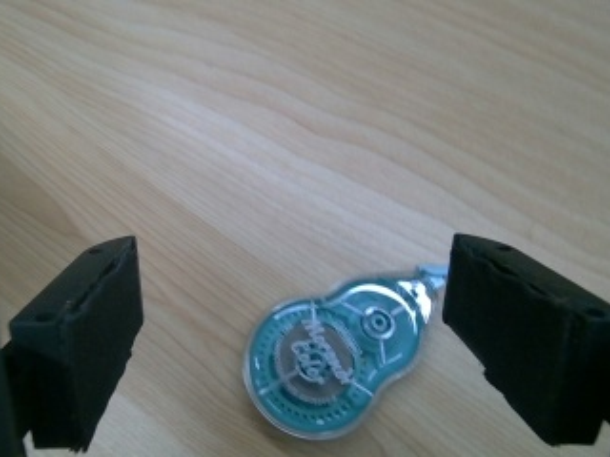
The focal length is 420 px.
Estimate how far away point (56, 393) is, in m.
0.063
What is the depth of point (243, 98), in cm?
21.2
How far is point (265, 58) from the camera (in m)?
0.222
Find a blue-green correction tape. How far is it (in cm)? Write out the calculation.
Pixel: (334, 343)
Opposite edges: (248, 391), (421, 332)
Size in the image = √((421 - 248)² + (391 - 332)²) = 183 px
Real size ≈ 6.9 cm
Depth = focal length × real size / size in the image = 420 × 6.9 / 183 = 15.8 cm
